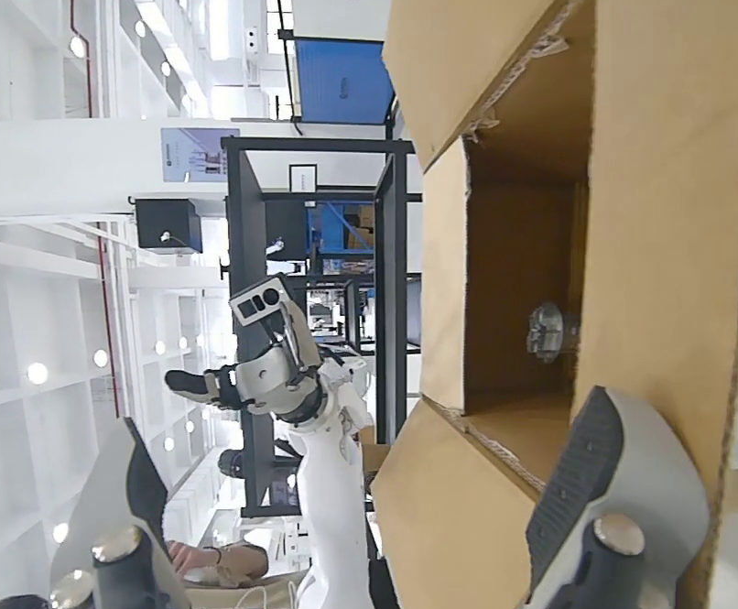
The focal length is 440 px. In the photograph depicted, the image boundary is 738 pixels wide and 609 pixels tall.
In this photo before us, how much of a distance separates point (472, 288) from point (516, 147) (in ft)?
0.449

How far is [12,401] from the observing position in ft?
12.320

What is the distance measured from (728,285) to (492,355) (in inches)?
14.67

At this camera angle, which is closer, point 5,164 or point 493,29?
point 493,29

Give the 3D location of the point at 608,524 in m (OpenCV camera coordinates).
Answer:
(0.041, 0.037, 0.069)

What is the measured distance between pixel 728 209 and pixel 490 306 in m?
0.365

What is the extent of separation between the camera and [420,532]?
0.307 meters

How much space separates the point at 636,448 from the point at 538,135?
12.60 inches

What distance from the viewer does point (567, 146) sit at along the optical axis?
36.6cm

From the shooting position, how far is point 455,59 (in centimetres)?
31.2

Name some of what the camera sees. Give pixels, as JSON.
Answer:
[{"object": "box", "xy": [665, 163]}]

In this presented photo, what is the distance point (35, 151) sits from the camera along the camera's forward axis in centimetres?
356.4

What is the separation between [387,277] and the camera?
1104 millimetres

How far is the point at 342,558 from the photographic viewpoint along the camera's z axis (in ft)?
1.725

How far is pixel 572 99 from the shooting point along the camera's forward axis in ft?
0.948

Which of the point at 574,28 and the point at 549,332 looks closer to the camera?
the point at 574,28

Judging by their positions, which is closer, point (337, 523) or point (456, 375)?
point (456, 375)

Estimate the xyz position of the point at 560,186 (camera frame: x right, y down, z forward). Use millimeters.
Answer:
(195, -117, 460)
